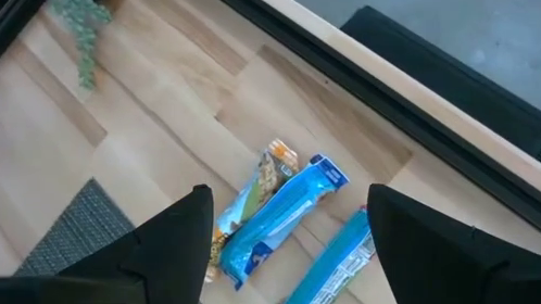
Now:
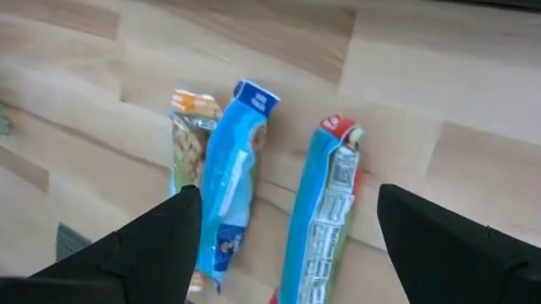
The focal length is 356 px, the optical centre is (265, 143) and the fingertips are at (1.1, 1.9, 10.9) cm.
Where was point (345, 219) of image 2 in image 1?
[355, 273]
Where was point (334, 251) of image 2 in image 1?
[338, 291]
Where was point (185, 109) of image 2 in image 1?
[277, 153]
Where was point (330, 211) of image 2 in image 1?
[350, 264]
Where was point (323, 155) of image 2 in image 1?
[363, 229]
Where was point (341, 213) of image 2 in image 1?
[356, 268]
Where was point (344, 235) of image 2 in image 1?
[348, 284]
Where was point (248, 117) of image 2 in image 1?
[322, 181]
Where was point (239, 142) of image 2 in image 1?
[310, 194]
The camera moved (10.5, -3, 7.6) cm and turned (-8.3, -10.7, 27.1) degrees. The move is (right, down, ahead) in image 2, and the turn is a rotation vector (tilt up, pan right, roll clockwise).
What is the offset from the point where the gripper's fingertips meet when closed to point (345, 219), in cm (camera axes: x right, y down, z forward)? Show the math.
Same point in image 1: (355, 273)
Lens distortion: small
Without the rotation = (355, 273) rotated by (8.3, 10.7, -27.1) degrees = (465, 154)
Disparity in x = 465 - 345 = 120 px
Pixels from centre = 465 - 265 = 200 px
Depth = (focal length * move right - pixels from centre * move ahead) / disparity = (356 * 10.5 - 200 * 7.6) / 120 = (3738 - 1520) / 120 = 2218 / 120 = 18.5 cm
Right of the camera = (x - centre x) * depth / focal length = (345 - 265) * 18.5 / 356 = 4.2 cm
Down from the camera = (y - centre y) * depth / focal length = (219 - 143) * 18.5 / 356 = 3.9 cm
Offset = (right, down, depth) - fingertips = (4.2, 3.9, 18.5) - (1.1, 1.9, 10.9) = (3.1, 2.0, 7.6) cm
Between the fingers? no
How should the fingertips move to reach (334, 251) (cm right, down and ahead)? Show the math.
Same point in image 1: (338, 291)
Lens distortion: small
Without the rotation = (338, 291) rotated by (8.3, 10.7, -27.1) degrees = (455, 178)
Disparity in x = 455 - 334 = 121 px
Pixels from centre = 455 - 265 = 190 px
Depth = (focal length * move right - pixels from centre * move ahead) / disparity = (356 * 10.5 - 190 * 7.6) / 121 = (3738 - 1444) / 121 = 2294 / 121 = 19.0 cm
Right of the camera = (x - centre x) * depth / focal length = (334 - 265) * 19.0 / 356 = 3.7 cm
Down from the camera = (y - centre y) * depth / focal length = (251 - 143) * 19.0 / 356 = 5.8 cm
Offset = (right, down, depth) - fingertips = (3.7, 5.8, 19.0) - (1.1, 1.9, 10.9) = (2.6, 3.9, 8.1) cm
Between the fingers? no
